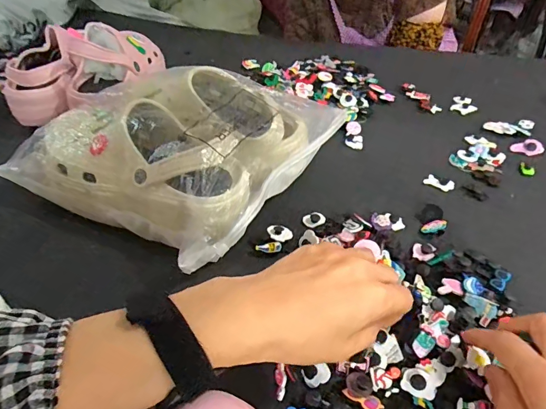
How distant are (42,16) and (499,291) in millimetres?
857

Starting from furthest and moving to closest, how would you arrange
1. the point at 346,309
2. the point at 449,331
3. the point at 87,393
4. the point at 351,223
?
the point at 351,223 → the point at 449,331 → the point at 346,309 → the point at 87,393

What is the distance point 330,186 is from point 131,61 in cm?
35.1

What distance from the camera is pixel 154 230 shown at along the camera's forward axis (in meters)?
0.43

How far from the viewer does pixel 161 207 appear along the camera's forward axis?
406 millimetres

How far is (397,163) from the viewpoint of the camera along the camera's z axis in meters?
0.55

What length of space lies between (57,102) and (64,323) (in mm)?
462

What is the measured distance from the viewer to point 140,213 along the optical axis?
0.43 metres

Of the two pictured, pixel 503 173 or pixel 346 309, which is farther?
pixel 503 173

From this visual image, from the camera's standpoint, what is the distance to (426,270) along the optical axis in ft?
1.30

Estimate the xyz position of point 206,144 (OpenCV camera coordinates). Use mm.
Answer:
(-64, -58, 388)

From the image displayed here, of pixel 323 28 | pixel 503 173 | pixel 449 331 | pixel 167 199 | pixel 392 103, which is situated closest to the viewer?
pixel 449 331

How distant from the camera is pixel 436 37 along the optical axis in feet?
2.91

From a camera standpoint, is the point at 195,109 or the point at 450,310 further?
the point at 195,109

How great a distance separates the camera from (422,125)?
24.18 inches

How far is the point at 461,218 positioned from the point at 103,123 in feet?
1.38

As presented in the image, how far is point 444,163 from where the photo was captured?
54.2 cm

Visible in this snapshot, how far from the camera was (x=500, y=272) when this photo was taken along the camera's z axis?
402mm

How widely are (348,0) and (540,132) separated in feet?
1.84

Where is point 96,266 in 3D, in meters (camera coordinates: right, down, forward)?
(-0.260, 0.091, 0.581)

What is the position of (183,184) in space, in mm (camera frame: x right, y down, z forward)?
(-86, -19, 381)

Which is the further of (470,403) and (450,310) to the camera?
(450,310)
